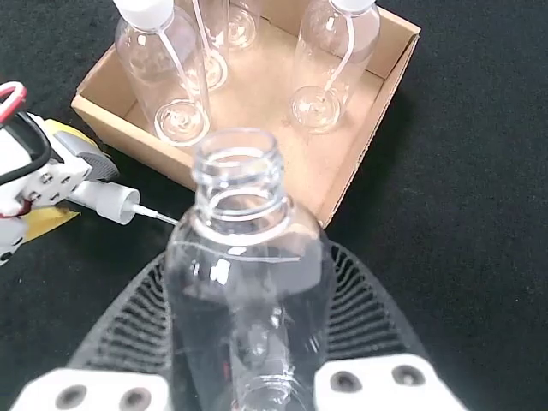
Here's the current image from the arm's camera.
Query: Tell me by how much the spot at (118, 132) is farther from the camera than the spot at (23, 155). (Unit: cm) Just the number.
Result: 5.9
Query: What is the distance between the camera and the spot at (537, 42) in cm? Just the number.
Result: 30.8
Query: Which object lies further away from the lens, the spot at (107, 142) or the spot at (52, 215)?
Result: spot at (107, 142)
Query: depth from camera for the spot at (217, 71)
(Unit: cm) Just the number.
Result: 27.7
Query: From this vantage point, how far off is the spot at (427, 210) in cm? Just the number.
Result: 26.0
